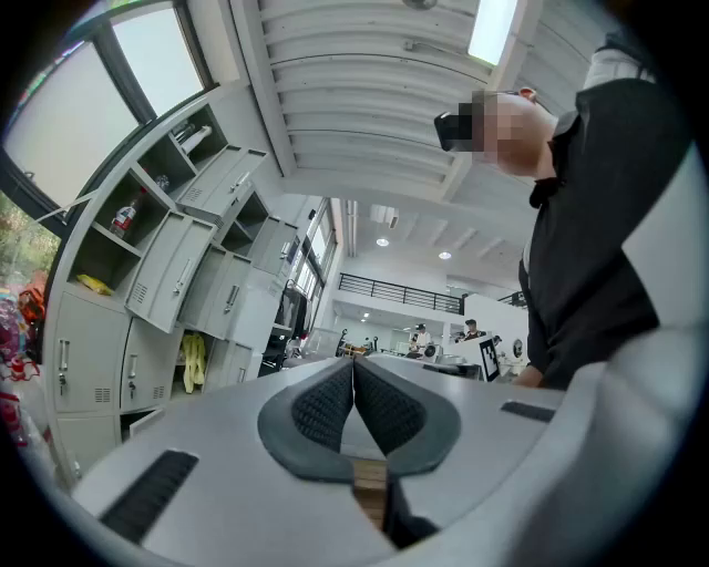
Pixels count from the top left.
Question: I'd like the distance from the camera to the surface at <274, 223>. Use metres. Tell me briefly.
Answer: Close to 1.18 m.

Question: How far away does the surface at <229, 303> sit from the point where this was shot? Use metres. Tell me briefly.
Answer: Estimated at 0.71 m.

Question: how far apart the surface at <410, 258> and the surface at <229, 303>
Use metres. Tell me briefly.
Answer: Best guess: 5.15 m.

